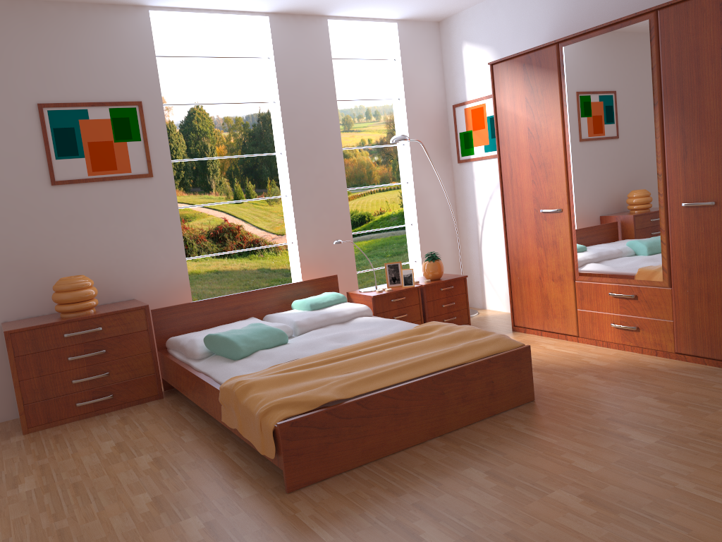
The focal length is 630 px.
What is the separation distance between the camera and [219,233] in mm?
6767

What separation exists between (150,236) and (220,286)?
2475 mm

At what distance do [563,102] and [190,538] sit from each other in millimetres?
3323

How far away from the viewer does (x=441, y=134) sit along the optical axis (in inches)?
223

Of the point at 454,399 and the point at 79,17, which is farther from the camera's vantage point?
the point at 79,17

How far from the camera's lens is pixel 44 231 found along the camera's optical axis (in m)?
4.02

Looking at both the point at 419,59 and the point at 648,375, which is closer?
the point at 648,375

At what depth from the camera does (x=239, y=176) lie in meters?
6.82

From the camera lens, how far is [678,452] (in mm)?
2514

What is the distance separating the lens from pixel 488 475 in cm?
250

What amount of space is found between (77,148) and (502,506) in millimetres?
3416

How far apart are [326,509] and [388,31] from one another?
4332mm

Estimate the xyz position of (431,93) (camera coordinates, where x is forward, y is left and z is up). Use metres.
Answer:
(5.58, -0.63, 1.58)

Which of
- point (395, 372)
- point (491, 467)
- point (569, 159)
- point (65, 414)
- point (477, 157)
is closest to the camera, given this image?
point (491, 467)

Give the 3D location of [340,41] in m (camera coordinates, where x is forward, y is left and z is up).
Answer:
(7.08, 0.24, 2.59)

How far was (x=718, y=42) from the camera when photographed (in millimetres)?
3171

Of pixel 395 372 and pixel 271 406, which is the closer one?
pixel 271 406

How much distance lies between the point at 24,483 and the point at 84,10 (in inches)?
115

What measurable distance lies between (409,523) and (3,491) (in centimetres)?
194

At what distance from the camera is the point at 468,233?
5707 mm

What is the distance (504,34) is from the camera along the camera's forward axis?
4.96 m

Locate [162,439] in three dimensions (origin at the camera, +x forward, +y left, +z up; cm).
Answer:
(332, 105, -89)

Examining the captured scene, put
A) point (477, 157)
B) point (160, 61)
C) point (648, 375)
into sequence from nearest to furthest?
point (648, 375) → point (477, 157) → point (160, 61)
